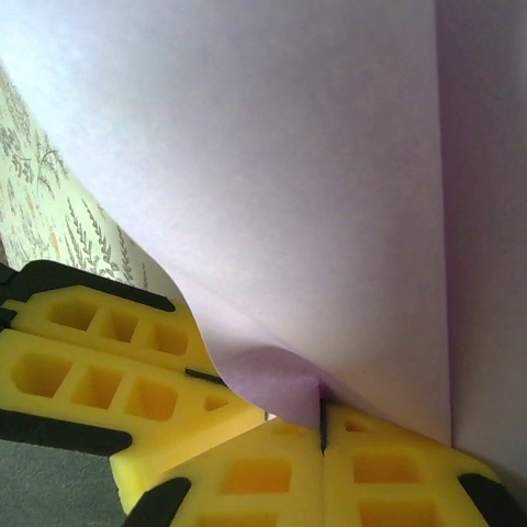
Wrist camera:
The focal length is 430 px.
**Which direction and how far sideways to align the fingertips with the paper seen at (257, 137)? A rough figure will do. Spell it out.**
One centimetre to the left.

**up or down, gripper frame, gripper line to the paper seen at (257, 137), how far
A rough figure will do. Spell it out.**
Six centimetres up.

